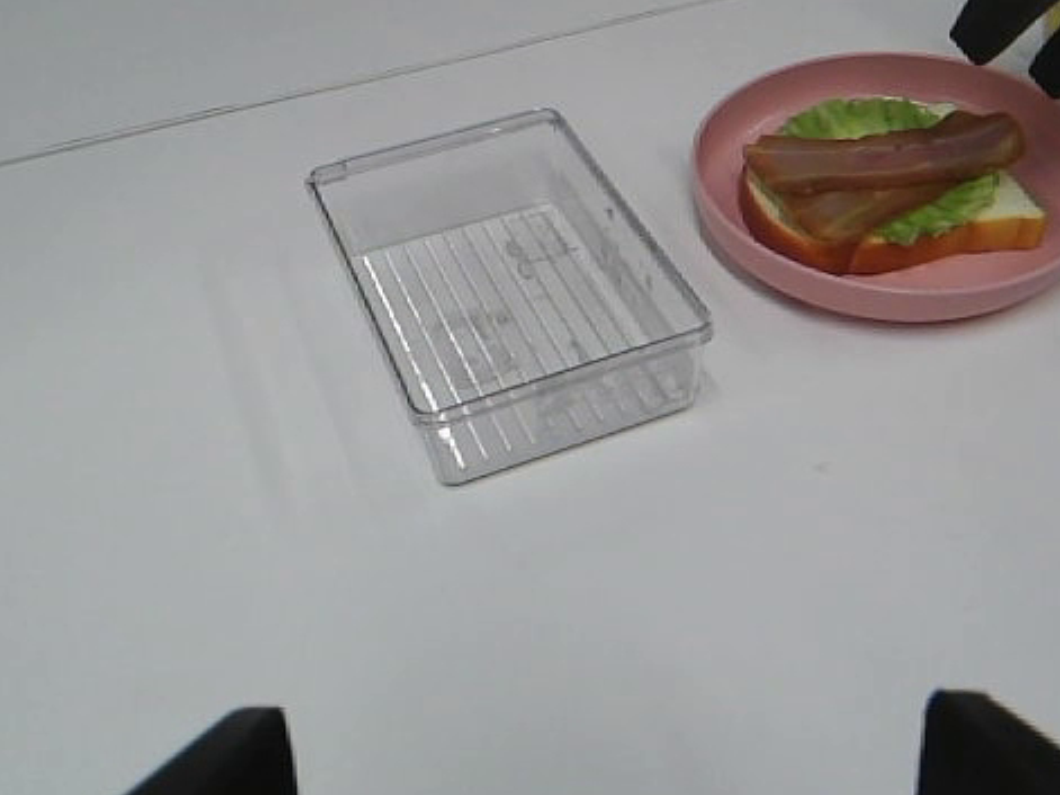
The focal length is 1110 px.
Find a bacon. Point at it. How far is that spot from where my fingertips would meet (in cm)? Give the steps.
Where the fingertips would meet: at (598, 776), depth ≈ 12.1 cm
Bacon: at (966, 145), depth ≈ 55.5 cm
Forward = object depth - fingertip depth = 55.5 - 12.1 = 43.4 cm
Right of the fingertips ≈ 18.2 cm
Down from the fingertips ≈ -20.0 cm
Distance = sqrt(forward^2 + right^2 + down^2) = sqrt(43.4^2 + 18.2^2 + (-20.0)^2) = 51.1 cm
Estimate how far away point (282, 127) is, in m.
0.660
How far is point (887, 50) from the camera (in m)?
0.696
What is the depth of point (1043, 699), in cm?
40.1
